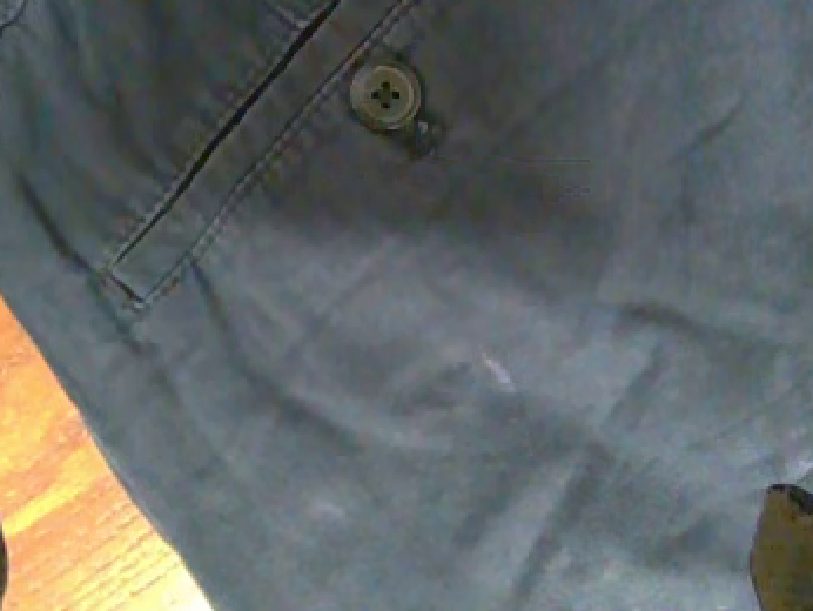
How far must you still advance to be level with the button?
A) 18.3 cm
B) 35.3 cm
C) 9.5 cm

C

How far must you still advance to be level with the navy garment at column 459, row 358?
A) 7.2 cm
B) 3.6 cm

A

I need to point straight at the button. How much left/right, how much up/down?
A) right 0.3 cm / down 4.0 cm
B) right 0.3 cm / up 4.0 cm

B

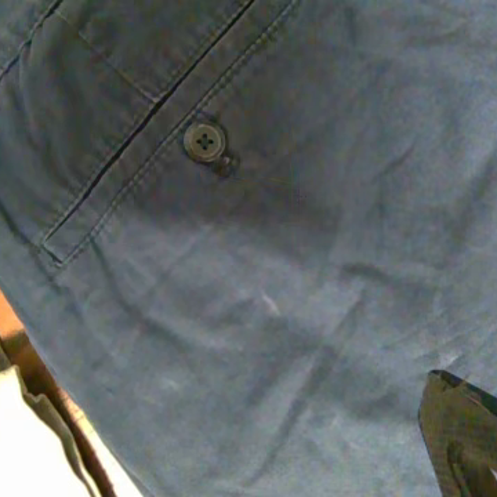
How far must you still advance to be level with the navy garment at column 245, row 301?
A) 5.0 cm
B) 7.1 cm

B

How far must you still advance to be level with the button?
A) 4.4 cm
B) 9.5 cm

B

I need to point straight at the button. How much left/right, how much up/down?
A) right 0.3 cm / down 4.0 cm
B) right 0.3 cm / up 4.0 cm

B

